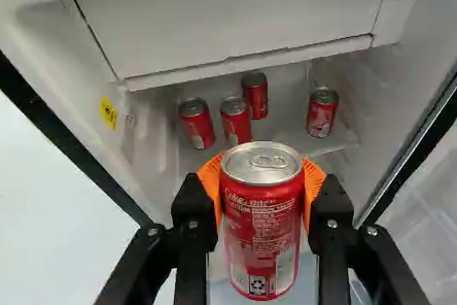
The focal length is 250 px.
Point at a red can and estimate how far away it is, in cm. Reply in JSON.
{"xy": [260, 179], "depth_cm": 14.6}
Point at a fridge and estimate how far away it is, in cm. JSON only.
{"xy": [436, 14], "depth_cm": 29.9}
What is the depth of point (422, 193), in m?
0.327
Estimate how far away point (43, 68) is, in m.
0.174
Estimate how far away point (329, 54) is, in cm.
35.3
